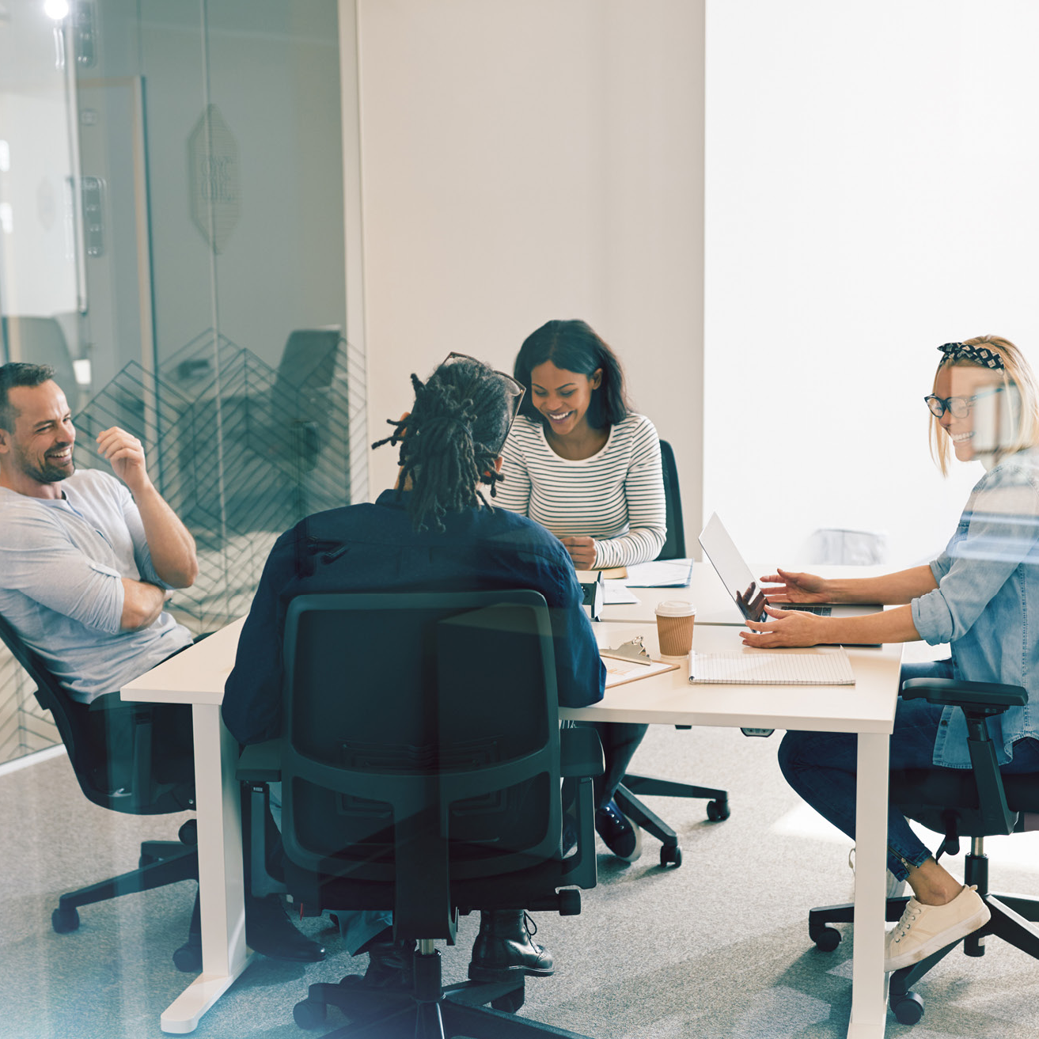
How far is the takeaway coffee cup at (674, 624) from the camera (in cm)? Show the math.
Endpoints: (675, 599), (675, 656)
Physical span ≈ 9.1 cm
Span in the image = 656 - 599 = 57 px
Focal length ≈ 1430 px
Depth = focal length * physical span / span in the image = 1430 * 9.1 / 57 = 228.3 cm
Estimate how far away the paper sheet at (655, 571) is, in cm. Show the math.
Endpoints: (626, 571), (692, 571)
Physical span ≈ 13.1 cm
Span in the image = 692 - 626 = 66 px
Depth = focal length * physical span / span in the image = 1430 * 13.1 / 66 = 283.8 cm
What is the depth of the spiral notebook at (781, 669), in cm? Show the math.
Endpoints: (689, 667), (852, 667)
Physical span ≈ 24.9 cm
Span in the image = 852 - 689 = 163 px
Depth = focal length * physical span / span in the image = 1430 * 24.9 / 163 = 218.4 cm
